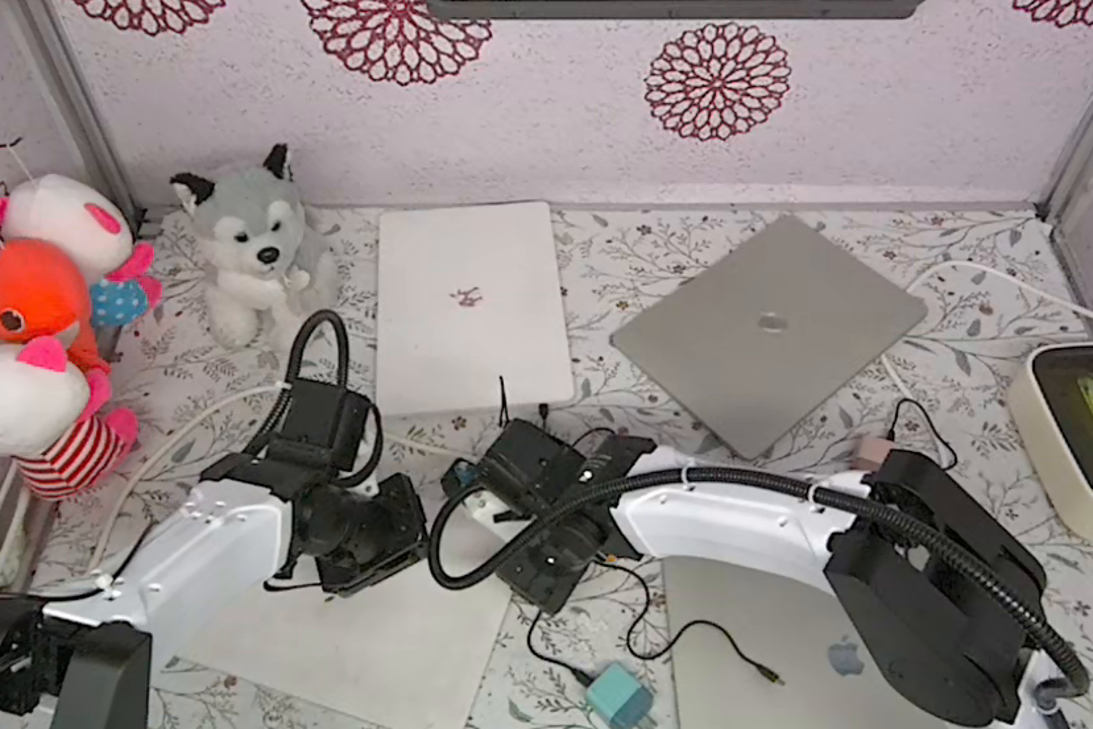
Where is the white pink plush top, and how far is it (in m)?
(67, 211), 0.952 m
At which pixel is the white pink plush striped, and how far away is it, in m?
(36, 404), 0.821 m
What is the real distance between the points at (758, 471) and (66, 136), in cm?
91.8
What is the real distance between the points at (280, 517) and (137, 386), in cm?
53.1
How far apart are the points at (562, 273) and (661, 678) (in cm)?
48.1
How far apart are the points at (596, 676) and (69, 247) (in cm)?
65.4
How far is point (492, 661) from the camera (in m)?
0.877
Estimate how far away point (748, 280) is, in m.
1.170
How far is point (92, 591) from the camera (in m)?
0.497
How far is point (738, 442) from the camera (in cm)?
101.6
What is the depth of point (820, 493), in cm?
55.6
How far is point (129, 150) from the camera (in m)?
1.203
